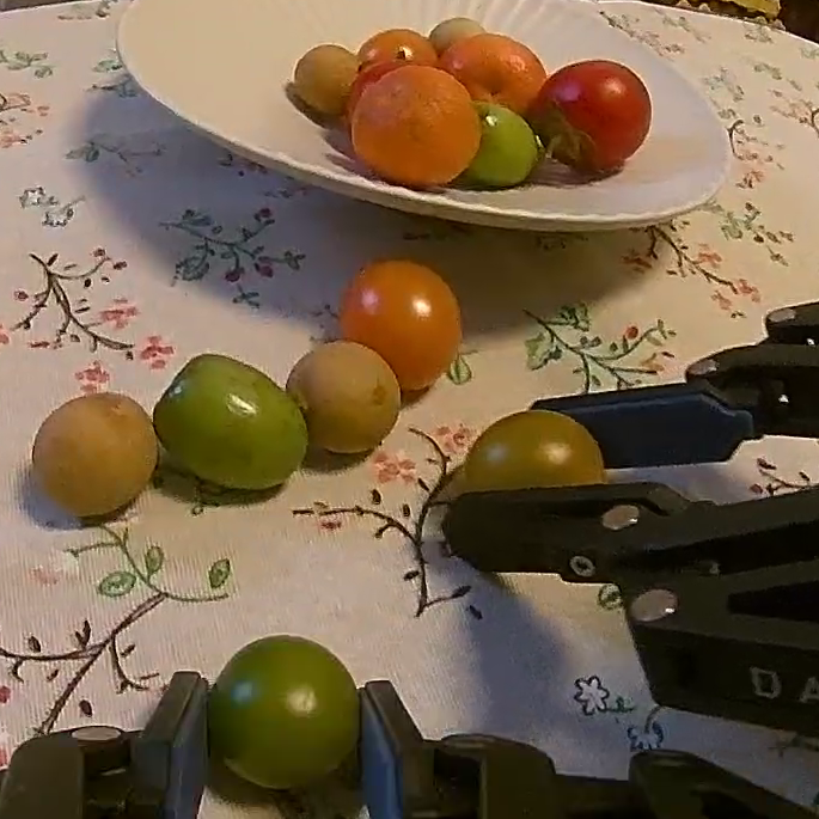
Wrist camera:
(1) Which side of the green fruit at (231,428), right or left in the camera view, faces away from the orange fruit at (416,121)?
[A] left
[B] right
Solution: A
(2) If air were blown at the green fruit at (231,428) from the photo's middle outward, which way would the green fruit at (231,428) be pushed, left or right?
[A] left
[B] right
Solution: A
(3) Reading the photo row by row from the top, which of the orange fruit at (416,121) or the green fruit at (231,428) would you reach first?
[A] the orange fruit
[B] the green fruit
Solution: A
